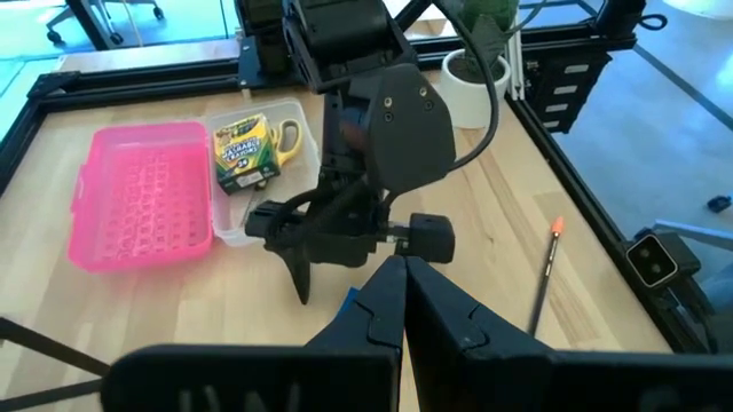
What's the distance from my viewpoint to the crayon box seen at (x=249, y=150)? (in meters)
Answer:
0.468 m
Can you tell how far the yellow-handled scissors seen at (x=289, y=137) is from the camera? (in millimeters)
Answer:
539 mm
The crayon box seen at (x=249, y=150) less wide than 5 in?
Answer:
Yes
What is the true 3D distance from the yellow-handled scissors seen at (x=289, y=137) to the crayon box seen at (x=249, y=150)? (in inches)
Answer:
3.3 in
